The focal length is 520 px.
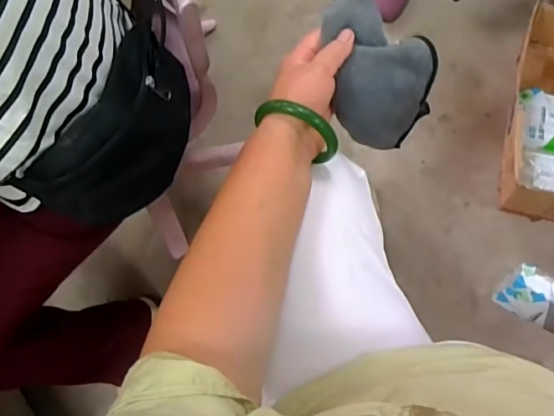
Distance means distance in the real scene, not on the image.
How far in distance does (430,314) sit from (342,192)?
0.465m

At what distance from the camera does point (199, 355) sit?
34.5 centimetres

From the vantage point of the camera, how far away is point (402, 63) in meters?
0.484

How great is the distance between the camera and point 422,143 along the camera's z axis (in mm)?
933

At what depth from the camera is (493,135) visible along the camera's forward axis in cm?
90.5

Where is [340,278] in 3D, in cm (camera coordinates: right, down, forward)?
(5.9, 6.7, 48.2)

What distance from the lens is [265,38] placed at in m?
1.061

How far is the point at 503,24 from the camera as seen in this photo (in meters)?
0.936

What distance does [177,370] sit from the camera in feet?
1.014

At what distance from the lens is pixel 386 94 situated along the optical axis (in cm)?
49.2

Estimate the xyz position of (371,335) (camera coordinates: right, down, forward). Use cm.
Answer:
(8.8, 12.6, 49.4)

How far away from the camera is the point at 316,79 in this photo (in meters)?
0.442

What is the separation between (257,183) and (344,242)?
0.391 feet

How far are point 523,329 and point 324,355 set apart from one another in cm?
51.9

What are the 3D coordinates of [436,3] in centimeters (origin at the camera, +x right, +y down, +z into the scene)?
(31.5, -42.1, 96.7)
